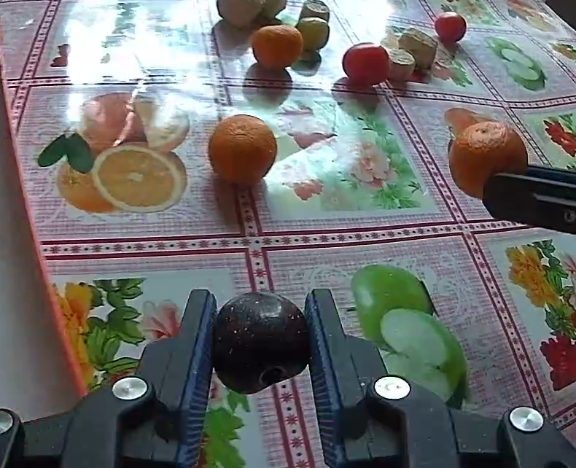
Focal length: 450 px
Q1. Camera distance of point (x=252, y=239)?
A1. 20.7 cm

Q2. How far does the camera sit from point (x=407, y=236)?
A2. 23.2 cm

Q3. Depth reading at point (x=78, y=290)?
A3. 17.1 cm

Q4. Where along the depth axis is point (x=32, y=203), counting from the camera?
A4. 18.7 cm

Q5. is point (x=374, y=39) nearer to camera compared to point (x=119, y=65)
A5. No

